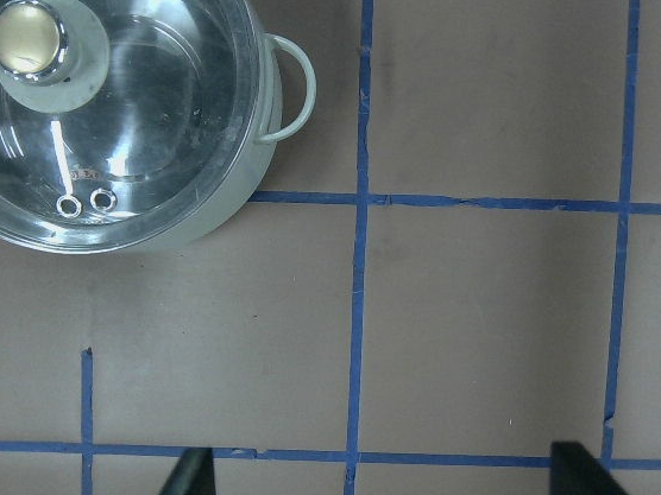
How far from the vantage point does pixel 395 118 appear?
1.609 ft

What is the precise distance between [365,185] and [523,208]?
143 mm

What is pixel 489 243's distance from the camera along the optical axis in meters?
0.494

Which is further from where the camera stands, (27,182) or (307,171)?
(307,171)

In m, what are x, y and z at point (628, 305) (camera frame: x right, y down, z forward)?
(0.270, 0.053, 0.495)

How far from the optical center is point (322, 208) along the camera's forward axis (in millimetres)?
494

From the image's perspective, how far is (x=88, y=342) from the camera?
0.499 meters

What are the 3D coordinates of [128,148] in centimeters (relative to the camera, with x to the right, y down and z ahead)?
(-14.1, -6.9, 39.0)

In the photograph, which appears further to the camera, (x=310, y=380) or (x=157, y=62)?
(x=310, y=380)

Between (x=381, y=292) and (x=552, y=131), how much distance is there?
209 millimetres

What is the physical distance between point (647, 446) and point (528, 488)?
0.381 ft

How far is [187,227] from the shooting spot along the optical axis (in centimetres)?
38.6

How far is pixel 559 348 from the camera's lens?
1.631ft

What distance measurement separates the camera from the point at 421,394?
1.640 feet

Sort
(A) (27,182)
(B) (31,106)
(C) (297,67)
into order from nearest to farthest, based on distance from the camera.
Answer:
(B) (31,106) < (A) (27,182) < (C) (297,67)

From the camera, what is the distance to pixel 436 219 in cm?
49.4

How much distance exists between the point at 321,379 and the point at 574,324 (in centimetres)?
23.5

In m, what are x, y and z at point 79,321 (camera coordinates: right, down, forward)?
(-0.227, 0.067, 0.499)

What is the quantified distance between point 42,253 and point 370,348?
0.307 m

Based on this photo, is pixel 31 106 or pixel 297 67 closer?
pixel 31 106

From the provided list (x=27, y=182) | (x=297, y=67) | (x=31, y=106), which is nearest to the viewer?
(x=31, y=106)

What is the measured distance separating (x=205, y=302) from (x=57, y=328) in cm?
13.6

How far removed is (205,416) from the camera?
0.502 meters
